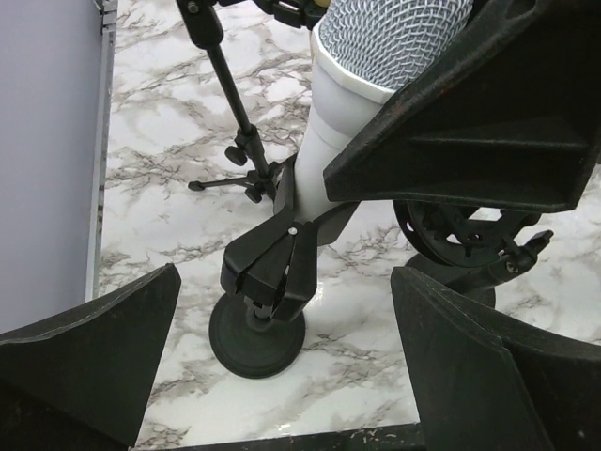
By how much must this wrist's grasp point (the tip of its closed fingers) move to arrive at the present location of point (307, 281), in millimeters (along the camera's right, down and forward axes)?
(8, 2, 0)

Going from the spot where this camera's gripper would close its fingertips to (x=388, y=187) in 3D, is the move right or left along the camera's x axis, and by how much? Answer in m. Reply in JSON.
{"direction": "right", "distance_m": 0.037}

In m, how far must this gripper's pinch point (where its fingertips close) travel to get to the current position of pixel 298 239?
0.018

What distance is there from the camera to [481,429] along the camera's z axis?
80mm

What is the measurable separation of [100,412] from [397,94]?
0.120m

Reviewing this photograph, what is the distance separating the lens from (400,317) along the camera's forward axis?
0.140 m

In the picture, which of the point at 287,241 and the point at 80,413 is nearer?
the point at 80,413

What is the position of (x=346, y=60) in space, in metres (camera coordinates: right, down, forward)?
(0.014, -0.052, 0.113)

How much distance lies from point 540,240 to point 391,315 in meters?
0.206

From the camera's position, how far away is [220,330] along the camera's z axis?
1.414 feet

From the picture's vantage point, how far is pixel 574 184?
0.107 m

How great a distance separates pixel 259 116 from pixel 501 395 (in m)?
0.505

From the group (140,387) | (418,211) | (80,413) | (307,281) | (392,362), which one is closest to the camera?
(80,413)

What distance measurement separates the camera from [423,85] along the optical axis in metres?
0.102

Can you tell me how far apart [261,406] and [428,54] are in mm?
402

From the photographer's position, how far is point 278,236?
156 mm

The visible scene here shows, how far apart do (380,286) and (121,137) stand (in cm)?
42.2

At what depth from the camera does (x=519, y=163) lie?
4.49 inches

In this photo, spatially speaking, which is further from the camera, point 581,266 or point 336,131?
point 581,266

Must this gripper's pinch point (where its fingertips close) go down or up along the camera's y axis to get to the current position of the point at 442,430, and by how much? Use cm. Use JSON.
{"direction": "down", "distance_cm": 3.6}

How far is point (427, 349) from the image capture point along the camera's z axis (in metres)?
0.111

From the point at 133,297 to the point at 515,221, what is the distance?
229 mm

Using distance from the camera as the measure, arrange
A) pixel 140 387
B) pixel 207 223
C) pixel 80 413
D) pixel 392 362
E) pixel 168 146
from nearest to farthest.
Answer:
pixel 80 413
pixel 140 387
pixel 392 362
pixel 207 223
pixel 168 146

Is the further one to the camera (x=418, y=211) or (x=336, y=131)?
(x=418, y=211)

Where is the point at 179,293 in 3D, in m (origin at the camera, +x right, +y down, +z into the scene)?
(-0.153, 0.079, 0.457)

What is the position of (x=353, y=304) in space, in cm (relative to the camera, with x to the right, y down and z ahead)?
(6.0, 8.9, 43.7)

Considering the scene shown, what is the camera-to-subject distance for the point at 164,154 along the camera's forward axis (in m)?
0.520
